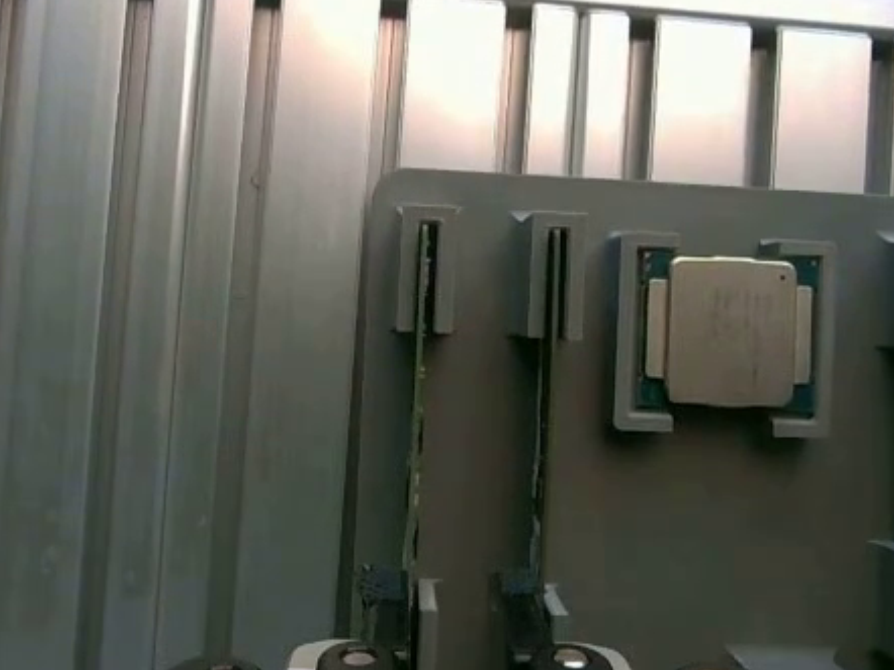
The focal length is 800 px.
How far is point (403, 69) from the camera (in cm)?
25.2
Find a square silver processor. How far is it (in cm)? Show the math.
Pixel: (731, 306)
Edges: (730, 258), (730, 405)
Apparent span = 405 - 258 = 147 px
Real span ≈ 4.3 cm
Distance = focal length × real span / apparent span = 800 × 4.3 / 147 = 23.4 cm
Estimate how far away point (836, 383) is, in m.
0.245
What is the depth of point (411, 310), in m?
0.222
